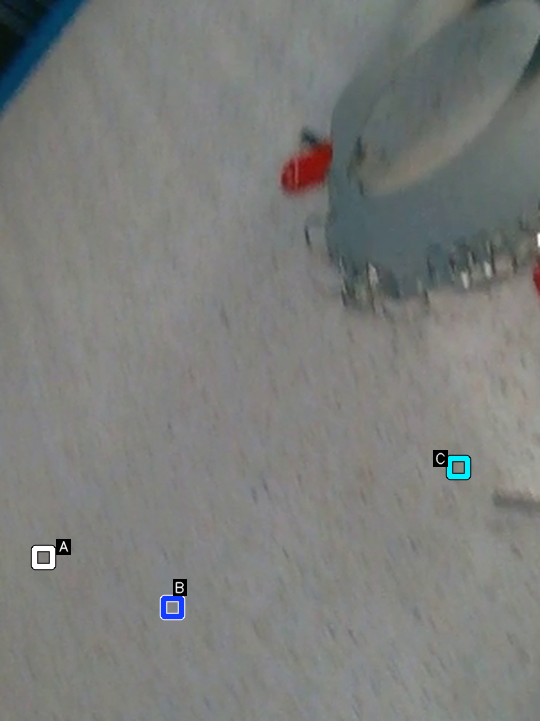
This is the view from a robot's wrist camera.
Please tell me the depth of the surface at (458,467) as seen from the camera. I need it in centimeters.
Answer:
29.4cm
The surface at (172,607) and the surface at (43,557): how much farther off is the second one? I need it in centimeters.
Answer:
8.5cm
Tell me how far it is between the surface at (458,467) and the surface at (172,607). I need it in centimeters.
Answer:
18.1cm
